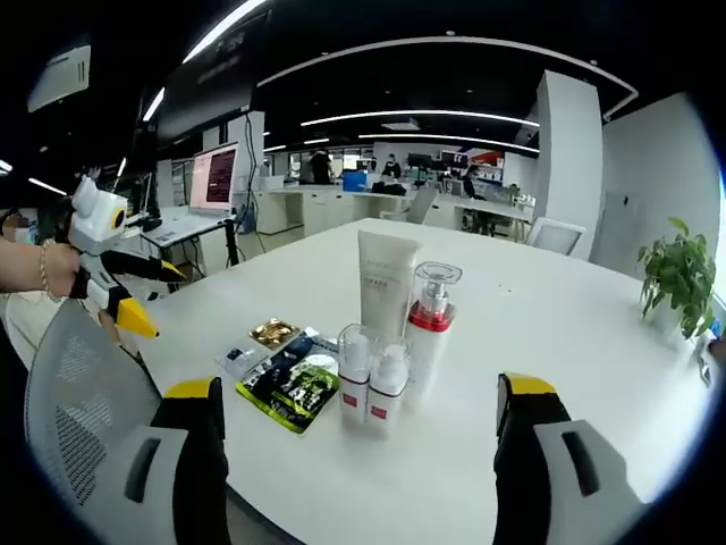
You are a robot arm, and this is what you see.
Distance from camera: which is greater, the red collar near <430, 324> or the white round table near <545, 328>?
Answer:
The white round table.
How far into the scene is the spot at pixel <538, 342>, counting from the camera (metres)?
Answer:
Approx. 0.328m.
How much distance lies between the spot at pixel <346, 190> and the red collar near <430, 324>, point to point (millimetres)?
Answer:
Approx. 2923mm.
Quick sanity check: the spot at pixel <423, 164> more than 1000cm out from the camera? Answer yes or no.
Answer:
No.
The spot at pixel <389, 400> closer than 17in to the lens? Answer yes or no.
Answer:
Yes.
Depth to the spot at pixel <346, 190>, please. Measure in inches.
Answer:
Approx. 114.1in.
